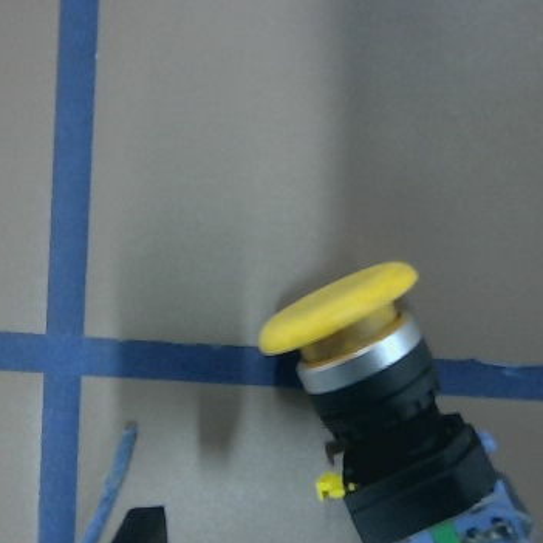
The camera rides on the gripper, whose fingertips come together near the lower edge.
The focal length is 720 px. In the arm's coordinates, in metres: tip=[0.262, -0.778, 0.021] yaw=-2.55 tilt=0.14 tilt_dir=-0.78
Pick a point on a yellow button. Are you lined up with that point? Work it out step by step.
Yellow button: at (370, 290)
Where the gripper would land: (380, 520)
Gap right in the picture ≈ -0.001 m
Gap up in the picture ≈ 0.052 m
Picture right, in the arm's axes = (cos(yaw), sin(yaw)) = (cos(-2.55), sin(-2.55)) = (-0.830, -0.558)
Picture up, in the arm's axes = (-sin(yaw), cos(yaw)) = (0.558, -0.830)
Move = gap right · picture right + gap up · picture up = -0.001 · (-0.830, -0.558) + 0.052 · (0.558, -0.830) = (0.030, -0.043) m
Target = tip + move = (0.262, -0.778) + (0.030, -0.043) = (0.292, -0.821) m
Distance to move = √(0.030² + (-0.043)²) = 0.052 m
Lined up (within 0.02 m)? 0.052 ≥ 0.02, so no
